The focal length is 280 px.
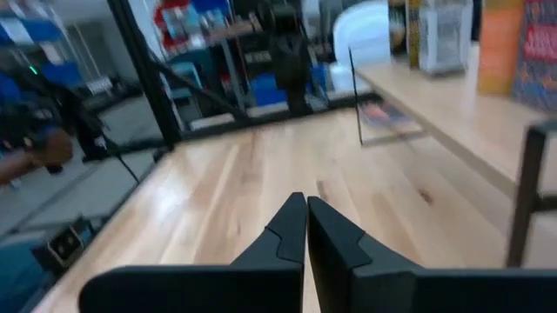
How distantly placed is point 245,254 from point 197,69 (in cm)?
271.0

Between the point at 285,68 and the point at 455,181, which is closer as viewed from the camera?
the point at 455,181

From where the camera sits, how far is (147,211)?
494mm

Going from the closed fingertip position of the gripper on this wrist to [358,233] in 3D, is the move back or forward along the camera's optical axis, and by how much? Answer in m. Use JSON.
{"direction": "back", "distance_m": 0.036}

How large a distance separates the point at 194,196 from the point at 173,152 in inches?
10.74

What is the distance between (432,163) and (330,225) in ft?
1.38

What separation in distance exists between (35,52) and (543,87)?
494.2 cm

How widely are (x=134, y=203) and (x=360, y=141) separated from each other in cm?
44.9

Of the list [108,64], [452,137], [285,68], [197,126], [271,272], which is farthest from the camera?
[108,64]

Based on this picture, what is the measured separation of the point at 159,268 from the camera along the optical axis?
3.5 centimetres

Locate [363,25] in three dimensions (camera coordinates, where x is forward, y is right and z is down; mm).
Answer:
(1637, 488, -778)

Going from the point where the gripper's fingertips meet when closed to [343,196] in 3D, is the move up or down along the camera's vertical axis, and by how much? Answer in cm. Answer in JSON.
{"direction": "down", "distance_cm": 3.6}

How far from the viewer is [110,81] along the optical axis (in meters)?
0.74

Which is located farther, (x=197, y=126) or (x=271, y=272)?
(x=197, y=126)

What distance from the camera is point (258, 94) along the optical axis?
2176 mm

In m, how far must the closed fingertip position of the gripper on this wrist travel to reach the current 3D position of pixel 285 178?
0.39

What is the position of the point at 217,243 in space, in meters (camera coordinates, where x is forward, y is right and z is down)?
(0.380, -0.084, 0.113)

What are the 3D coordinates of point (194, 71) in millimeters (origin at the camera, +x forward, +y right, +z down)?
(2518, -760, -781)

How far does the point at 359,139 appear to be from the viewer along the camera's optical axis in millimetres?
570

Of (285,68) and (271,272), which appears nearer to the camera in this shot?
(271,272)

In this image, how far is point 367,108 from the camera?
698 millimetres

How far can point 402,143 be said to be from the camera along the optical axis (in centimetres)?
51.4

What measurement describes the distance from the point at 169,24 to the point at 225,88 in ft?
2.43

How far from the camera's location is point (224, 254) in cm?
35.6

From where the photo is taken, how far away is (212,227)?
41.2 centimetres

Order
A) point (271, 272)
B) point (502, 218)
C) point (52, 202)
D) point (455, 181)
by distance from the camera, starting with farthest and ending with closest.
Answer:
point (52, 202) → point (455, 181) → point (502, 218) → point (271, 272)

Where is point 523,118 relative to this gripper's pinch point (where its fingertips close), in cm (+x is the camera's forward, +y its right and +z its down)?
(8.9, 16.2, -4.7)
